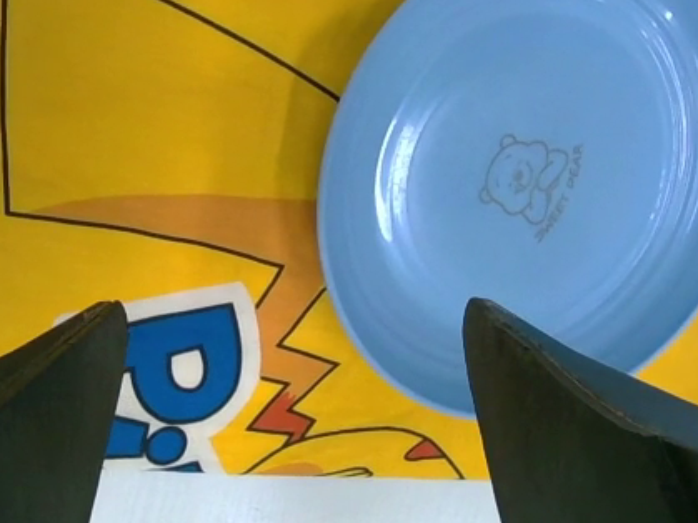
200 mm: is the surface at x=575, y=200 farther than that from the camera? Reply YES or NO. YES.
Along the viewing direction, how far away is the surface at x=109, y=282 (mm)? 237 mm.
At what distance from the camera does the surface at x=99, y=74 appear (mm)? 212 mm.
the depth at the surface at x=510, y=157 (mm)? 275 mm.
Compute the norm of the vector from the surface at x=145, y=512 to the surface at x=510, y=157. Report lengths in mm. 215 mm.
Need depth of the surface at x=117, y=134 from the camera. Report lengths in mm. 221 mm.
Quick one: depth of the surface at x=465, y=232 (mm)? 279 mm.
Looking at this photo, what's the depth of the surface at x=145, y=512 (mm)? 275 mm.
